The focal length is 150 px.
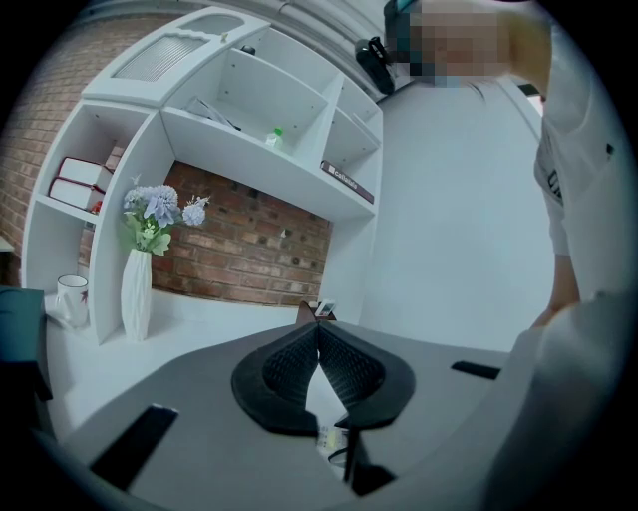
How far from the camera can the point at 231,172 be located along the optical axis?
41.5cm

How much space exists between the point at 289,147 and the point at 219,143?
0.354 meters

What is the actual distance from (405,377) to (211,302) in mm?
556

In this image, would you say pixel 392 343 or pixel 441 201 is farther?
pixel 441 201

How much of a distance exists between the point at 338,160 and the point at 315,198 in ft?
1.167

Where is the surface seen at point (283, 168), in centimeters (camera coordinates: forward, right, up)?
(36.4, -8.7, 21.4)

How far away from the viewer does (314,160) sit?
37.2cm

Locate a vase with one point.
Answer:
(136, 295)

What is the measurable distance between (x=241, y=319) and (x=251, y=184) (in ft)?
1.587

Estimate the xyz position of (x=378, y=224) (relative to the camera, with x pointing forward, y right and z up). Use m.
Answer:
(0.890, 0.384, 0.157)

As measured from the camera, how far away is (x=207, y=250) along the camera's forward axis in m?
0.480

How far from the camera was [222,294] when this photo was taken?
50.8 centimetres

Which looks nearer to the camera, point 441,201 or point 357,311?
point 357,311

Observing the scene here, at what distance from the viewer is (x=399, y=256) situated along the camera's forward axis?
0.735 meters

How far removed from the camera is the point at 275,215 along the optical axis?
0.625 meters

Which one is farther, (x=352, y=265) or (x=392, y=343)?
(x=352, y=265)

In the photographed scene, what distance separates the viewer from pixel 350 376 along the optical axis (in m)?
0.066

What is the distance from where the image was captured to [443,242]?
571mm
